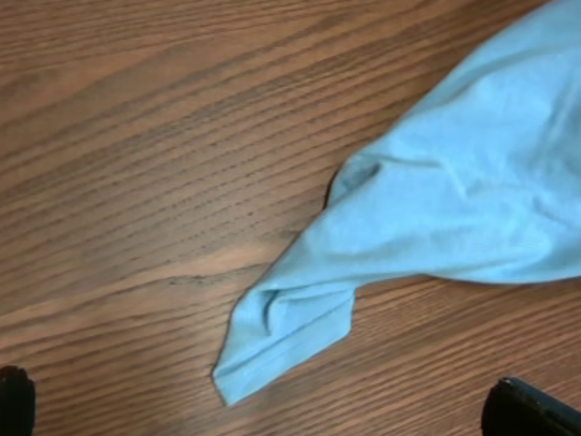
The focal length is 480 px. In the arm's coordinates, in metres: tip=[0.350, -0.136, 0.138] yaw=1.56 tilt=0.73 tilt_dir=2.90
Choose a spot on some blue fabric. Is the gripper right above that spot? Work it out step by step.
Blue fabric: at (546, 175)
Going straight down, the gripper lands at: (202, 365)
Offset right in the image: about 0.206 m
Offset up in the image: about 0.112 m
Image right, in the arm's axes = (cos(yaw), sin(yaw)) = (cos(1.56), sin(1.56)) = (0.011, 1.000)
Image up, in the arm's axes = (-sin(yaw), cos(yaw)) = (-1.000, 0.011)
Move = offset right * image right + offset up * image up = 0.206 * (0.011, 1.000) + 0.112 * (-1.000, 0.011) = (-0.110, 0.207) m
Target = tip + move = (0.350, -0.136) + (-0.110, 0.207) = (0.240, 0.071) m
Length of the move = sqrt((-0.110)^2 + 0.207^2) = 0.234 m
Lined up (within 0.02 m)? 0.234 >= 0.02, so no
